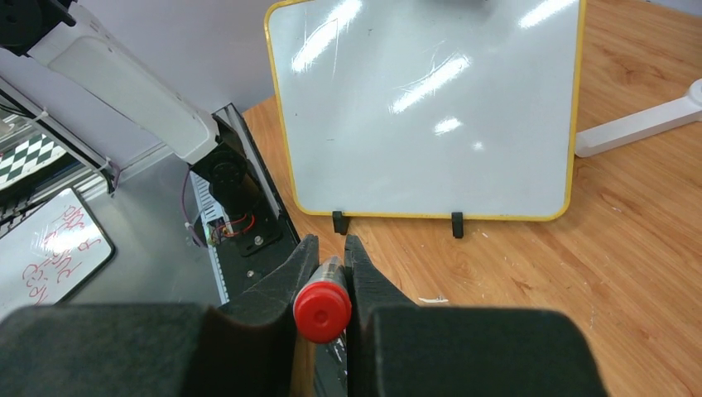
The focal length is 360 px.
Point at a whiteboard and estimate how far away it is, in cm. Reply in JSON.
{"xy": [425, 84], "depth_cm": 40.8}
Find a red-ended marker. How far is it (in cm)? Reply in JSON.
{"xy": [323, 302], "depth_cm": 7.0}
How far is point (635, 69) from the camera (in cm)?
52.6
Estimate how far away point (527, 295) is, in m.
0.39
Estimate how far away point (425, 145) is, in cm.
42.9
